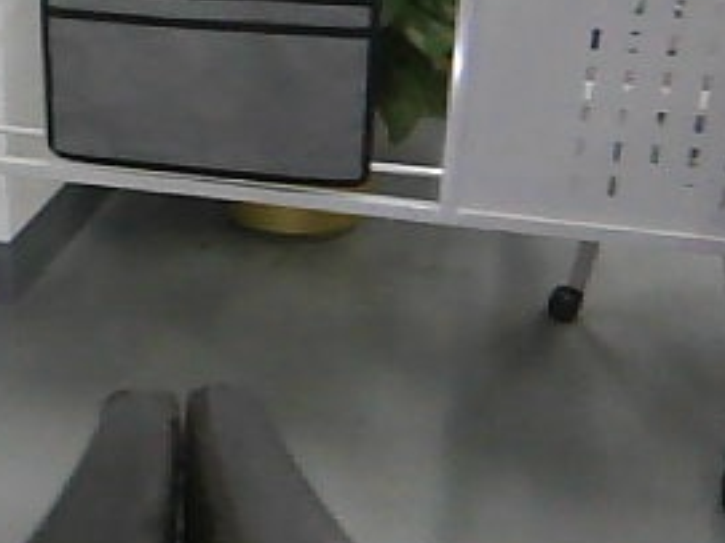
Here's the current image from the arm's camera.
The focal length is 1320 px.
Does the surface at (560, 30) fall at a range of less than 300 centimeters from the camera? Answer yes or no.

Yes

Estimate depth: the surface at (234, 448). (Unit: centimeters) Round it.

10 centimeters

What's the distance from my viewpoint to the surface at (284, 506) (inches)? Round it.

4 inches

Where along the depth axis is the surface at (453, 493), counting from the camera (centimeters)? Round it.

174 centimeters

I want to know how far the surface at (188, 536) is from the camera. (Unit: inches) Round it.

4 inches

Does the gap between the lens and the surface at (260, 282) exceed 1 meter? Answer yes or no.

Yes

